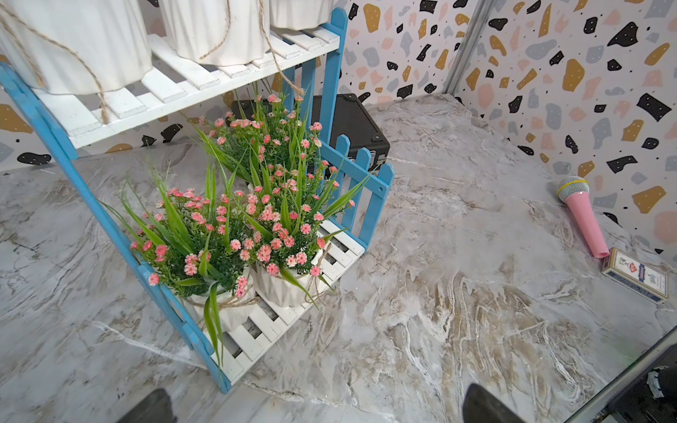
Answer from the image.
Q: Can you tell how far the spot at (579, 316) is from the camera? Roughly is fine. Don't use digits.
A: forty-nine centimetres
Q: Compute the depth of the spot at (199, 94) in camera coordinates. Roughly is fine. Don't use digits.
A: twenty-three centimetres
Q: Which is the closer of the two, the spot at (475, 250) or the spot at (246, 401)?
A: the spot at (246, 401)
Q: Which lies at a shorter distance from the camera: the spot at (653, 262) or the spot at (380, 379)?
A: the spot at (380, 379)
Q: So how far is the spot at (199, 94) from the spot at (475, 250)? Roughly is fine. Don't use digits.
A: fifty centimetres
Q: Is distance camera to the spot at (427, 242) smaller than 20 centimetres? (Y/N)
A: N
